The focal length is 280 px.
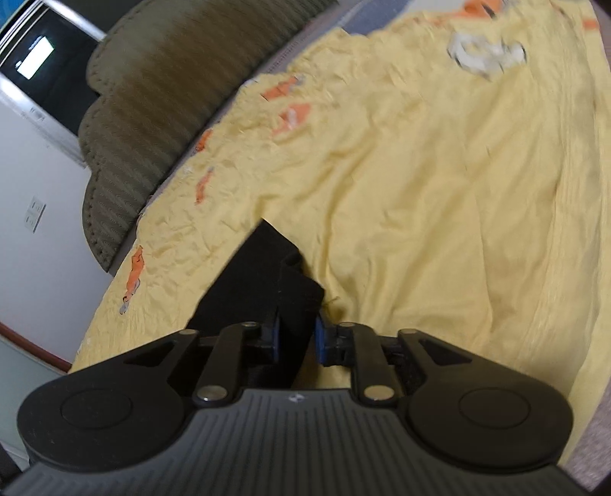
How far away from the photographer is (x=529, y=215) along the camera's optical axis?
10.3 centimetres

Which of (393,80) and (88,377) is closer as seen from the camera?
(88,377)

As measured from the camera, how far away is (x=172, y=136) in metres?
1.22

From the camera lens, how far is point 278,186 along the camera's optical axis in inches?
10.73

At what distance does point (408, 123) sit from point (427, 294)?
0.14m

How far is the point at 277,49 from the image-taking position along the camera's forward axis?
4.392 feet

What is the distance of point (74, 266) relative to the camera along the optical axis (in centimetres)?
114.0

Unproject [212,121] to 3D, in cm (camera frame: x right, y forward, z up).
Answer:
(-43.8, 126.7, 62.2)

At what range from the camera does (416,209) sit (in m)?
0.15

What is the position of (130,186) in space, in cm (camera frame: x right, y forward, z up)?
(-82.5, 118.2, 29.5)

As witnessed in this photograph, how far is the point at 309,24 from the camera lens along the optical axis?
124.7 centimetres

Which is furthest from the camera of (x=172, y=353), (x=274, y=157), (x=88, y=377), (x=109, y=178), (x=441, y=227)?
(x=109, y=178)

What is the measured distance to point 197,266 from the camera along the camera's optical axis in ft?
1.01

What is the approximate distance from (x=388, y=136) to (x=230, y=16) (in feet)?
5.15

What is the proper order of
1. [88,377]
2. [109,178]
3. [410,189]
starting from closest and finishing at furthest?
[88,377], [410,189], [109,178]

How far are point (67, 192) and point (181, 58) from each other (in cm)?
88.3

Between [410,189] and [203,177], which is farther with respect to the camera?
[203,177]

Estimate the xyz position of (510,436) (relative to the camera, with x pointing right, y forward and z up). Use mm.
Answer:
(41, 34, -37)

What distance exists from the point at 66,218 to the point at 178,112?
2.572 ft

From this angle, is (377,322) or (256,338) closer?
(256,338)

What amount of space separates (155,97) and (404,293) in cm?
144.7

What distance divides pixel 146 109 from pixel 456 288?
1.46 m

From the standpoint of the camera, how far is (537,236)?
9.7cm
